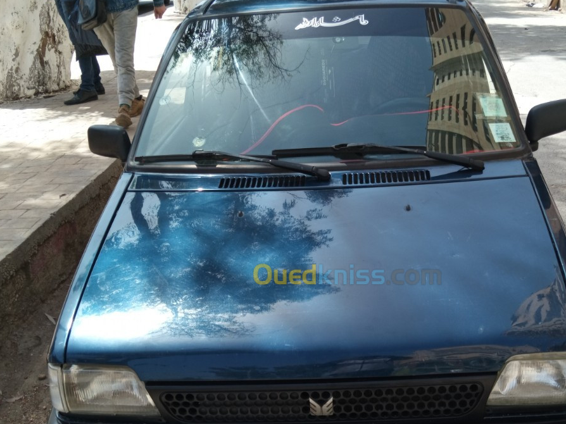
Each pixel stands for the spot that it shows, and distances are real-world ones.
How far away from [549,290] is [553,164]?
4290mm

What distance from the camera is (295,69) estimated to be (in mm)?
3175

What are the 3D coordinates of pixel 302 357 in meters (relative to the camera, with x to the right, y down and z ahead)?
(0.05, 0.39, 1.98)

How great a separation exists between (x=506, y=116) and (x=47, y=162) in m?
4.38

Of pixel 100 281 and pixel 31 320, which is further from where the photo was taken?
pixel 31 320

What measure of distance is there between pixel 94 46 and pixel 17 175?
8.73 ft

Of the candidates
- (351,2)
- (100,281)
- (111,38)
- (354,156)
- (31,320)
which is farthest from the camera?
(111,38)

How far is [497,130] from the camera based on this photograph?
291 centimetres

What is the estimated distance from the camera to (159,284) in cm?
230

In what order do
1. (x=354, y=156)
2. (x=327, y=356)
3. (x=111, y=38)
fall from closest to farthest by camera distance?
(x=327, y=356) → (x=354, y=156) → (x=111, y=38)

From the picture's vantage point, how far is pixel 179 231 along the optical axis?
254cm

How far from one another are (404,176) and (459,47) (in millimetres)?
826

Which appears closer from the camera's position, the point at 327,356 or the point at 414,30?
the point at 327,356

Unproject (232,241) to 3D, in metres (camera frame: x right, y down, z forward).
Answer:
(-0.16, 0.10, 2.46)

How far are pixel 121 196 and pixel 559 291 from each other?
1586 mm

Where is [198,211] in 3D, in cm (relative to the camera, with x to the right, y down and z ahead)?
(-29, 0, 264)

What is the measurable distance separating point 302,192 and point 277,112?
517 mm

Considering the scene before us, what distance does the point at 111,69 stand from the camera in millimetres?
11650

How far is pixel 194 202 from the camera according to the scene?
270cm

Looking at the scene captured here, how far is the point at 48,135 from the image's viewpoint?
7311 mm

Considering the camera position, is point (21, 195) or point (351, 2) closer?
point (351, 2)

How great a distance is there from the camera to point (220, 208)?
264 centimetres

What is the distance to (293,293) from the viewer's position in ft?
7.16
